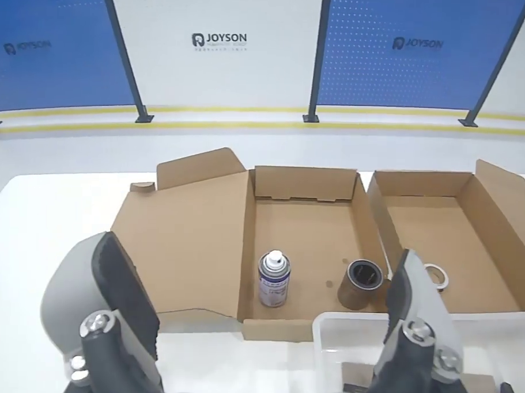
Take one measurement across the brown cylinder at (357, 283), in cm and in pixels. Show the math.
True size ≈ 4.5 cm
Edge pixels: (344, 277), (374, 292)
Apparent size = sqrt((374 - 344)^2 + (292 - 277)^2) = 34 px
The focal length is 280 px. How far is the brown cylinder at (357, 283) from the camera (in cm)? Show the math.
Depth = focal length * true size / apparent size = 280 * 4.5 / 34 = 37.1 cm
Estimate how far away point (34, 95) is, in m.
2.26
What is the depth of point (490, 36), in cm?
193.0
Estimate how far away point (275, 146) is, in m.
2.15
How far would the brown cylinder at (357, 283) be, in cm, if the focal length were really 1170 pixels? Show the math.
Depth = focal length * true size / apparent size = 1170 * 4.5 / 34 = 154.9 cm
